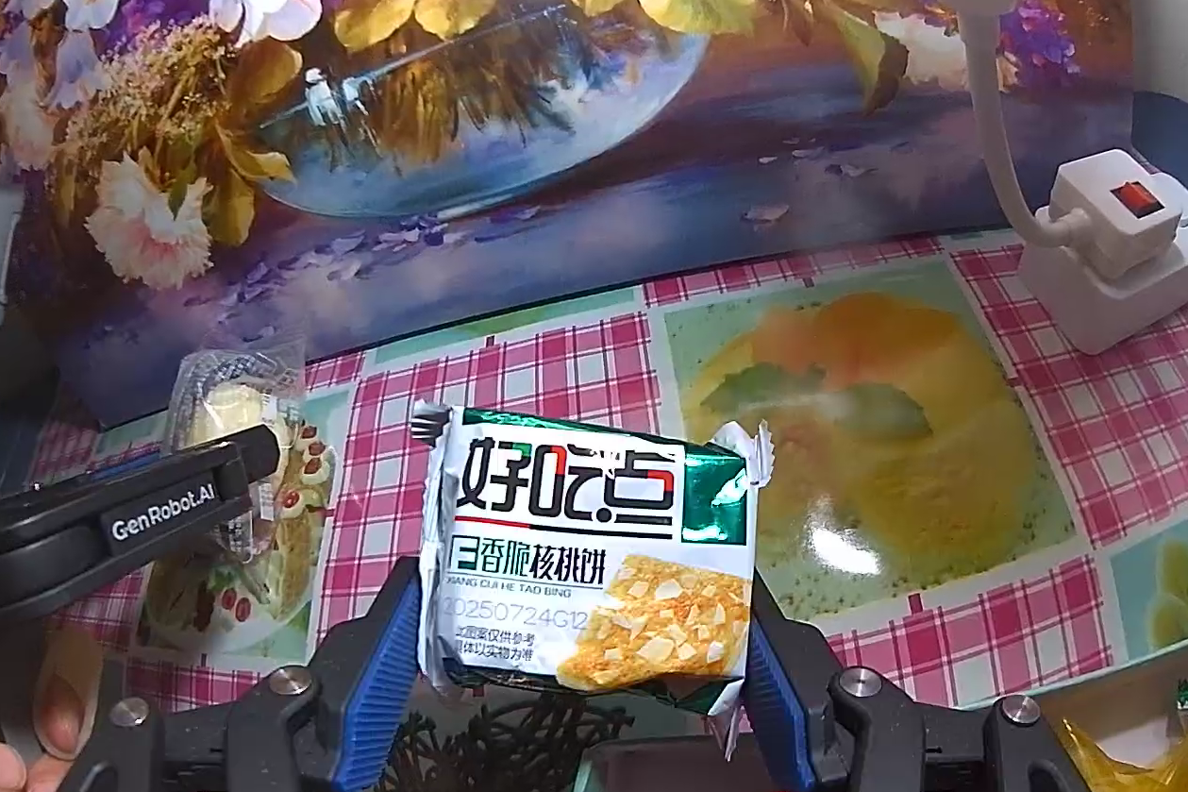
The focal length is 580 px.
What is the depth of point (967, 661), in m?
0.115
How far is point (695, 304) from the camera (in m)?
0.204
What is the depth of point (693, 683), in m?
0.092
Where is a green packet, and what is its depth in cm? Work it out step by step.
Pixel: (592, 560)
Edges: (421, 542), (753, 570)
Apparent size = sqrt((753 - 421)**2 + (570 - 542)**2) = 333 px
Real size ~ 6.0 cm
Depth = focal length * real size / apparent size = 580 * 6.0 / 333 = 10.5 cm
